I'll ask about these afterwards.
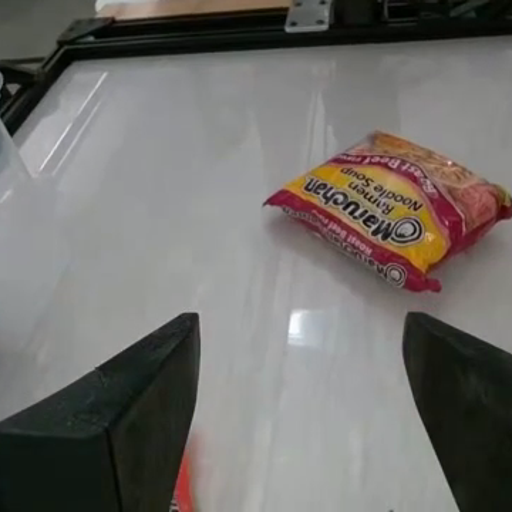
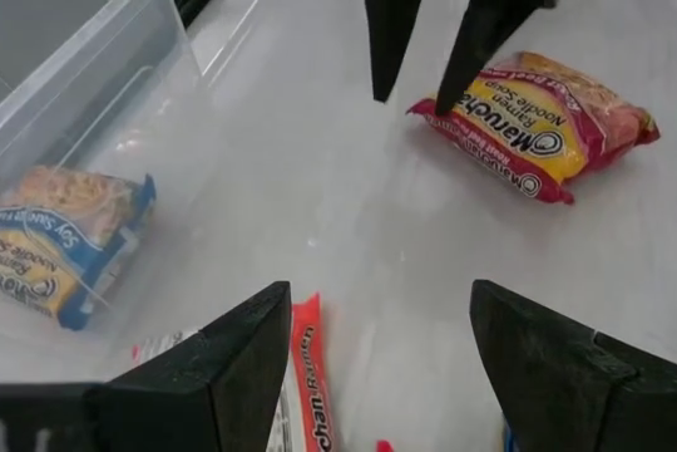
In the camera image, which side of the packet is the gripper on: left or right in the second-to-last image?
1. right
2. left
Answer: 2. left
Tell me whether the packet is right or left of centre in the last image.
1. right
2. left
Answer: 1. right
